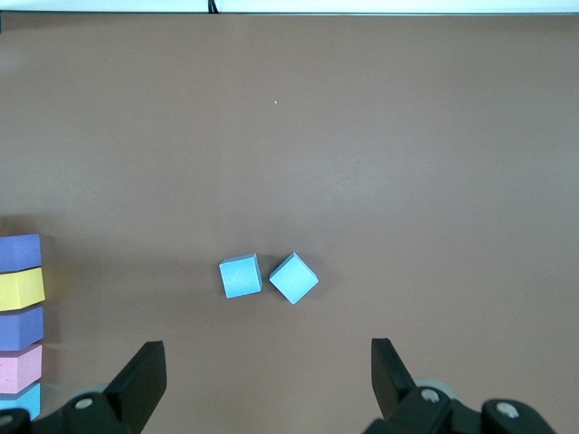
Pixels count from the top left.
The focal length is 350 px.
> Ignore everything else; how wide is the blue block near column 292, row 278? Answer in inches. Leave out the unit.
2.4
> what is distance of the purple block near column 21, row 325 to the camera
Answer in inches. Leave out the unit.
23.7
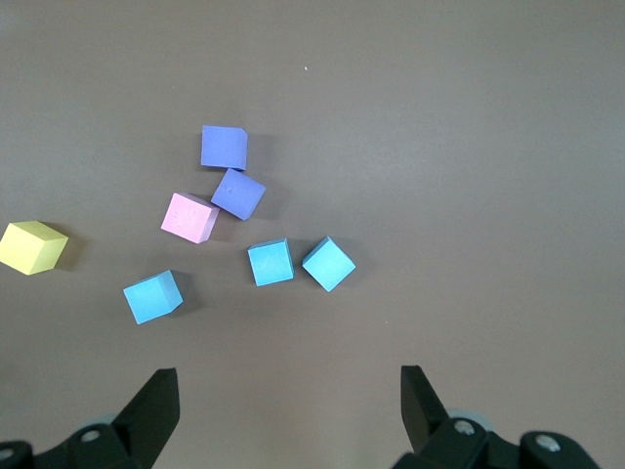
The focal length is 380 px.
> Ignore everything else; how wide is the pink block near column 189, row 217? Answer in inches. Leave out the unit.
2.8
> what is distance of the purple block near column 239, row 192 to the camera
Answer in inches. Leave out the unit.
22.9
